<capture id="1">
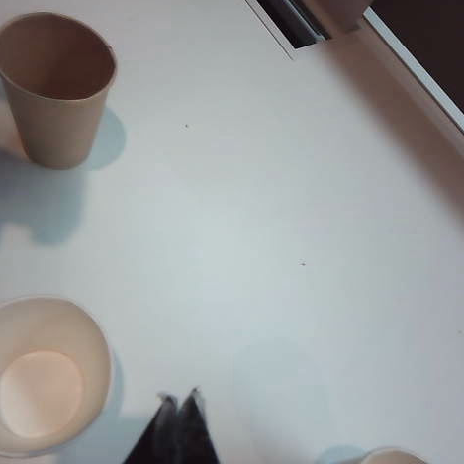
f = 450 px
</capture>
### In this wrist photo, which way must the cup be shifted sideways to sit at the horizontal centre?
right

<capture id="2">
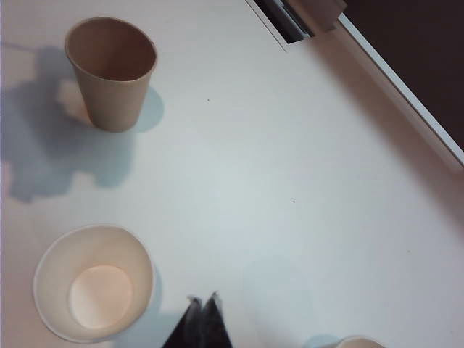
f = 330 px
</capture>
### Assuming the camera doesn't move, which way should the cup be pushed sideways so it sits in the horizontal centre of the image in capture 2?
right

